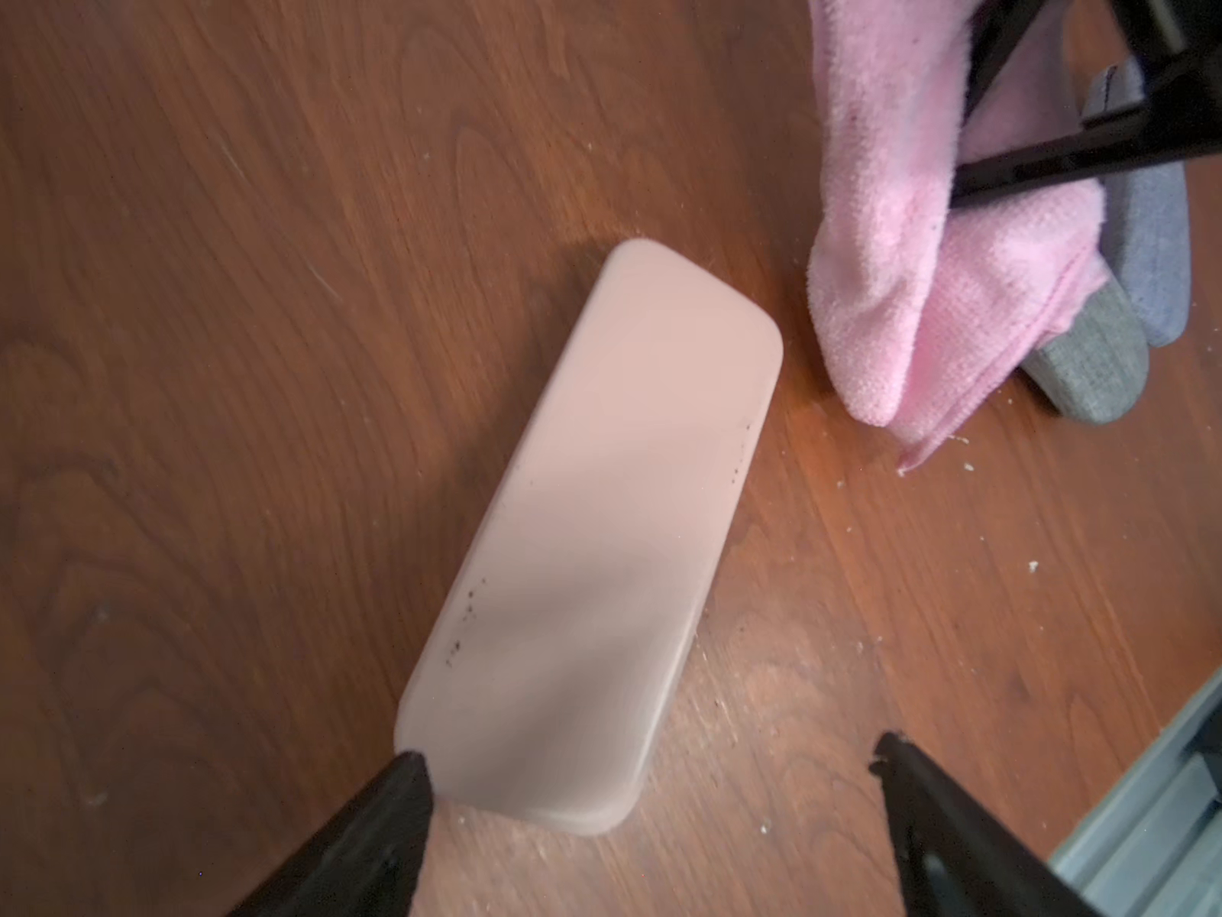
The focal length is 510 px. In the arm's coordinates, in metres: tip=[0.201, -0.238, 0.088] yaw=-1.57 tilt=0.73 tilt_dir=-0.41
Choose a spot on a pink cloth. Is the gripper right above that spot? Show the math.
Pink cloth: at (913, 260)
Where the gripper would land: (607, 699)
Offset right in the image ~ 0.080 m
Offset up in the image ~ 0.113 m
Image right, in the arm's axes = (cos(yaw), sin(yaw)) = (cos(-1.57), sin(-1.57)) = (0.001, -1.000)
Image up, in the arm's axes = (-sin(yaw), cos(yaw)) = (1.000, 0.001)
Move = offset right * image right + offset up * image up = 0.080 * (0.001, -1.000) + 0.113 * (1.000, 0.001) = (0.113, -0.080) m
Goal = tip + move = (0.201, -0.238) + (0.113, -0.080) = (0.314, -0.318) m
Distance to move = sqrt(0.113**2 + (-0.080)**2) = 0.138 m
Lined up (within 0.02 m)? 0.138 >= 0.02, so no
